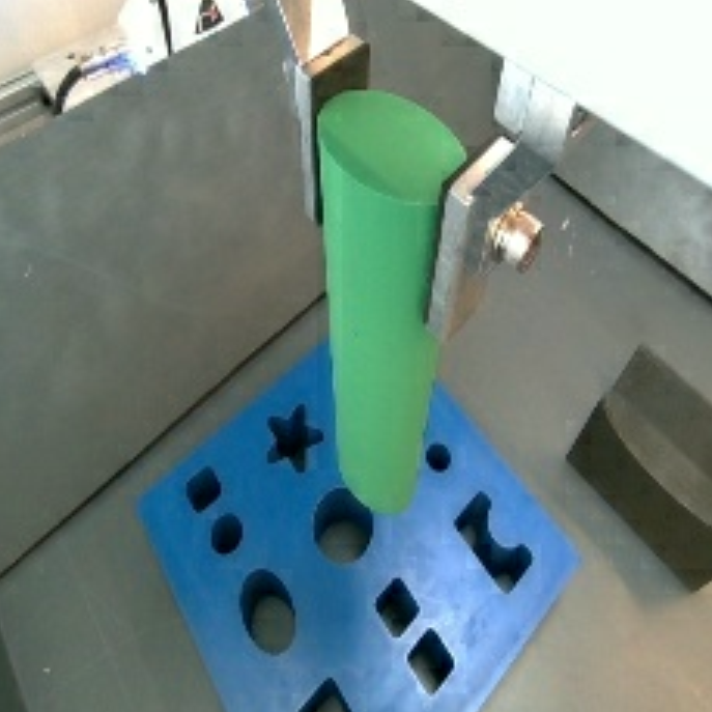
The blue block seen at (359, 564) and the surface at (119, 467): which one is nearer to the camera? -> blue block seen at (359, 564)
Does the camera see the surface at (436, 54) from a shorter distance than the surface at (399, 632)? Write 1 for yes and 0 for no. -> 0
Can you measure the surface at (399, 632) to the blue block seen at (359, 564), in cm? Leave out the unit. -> 5.6
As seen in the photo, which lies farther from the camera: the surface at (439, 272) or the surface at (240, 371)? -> surface at (240, 371)
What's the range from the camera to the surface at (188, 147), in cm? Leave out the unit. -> 41.7
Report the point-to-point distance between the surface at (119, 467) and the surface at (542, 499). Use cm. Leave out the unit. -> 35.5
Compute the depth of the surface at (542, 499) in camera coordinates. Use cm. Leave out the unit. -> 40.8
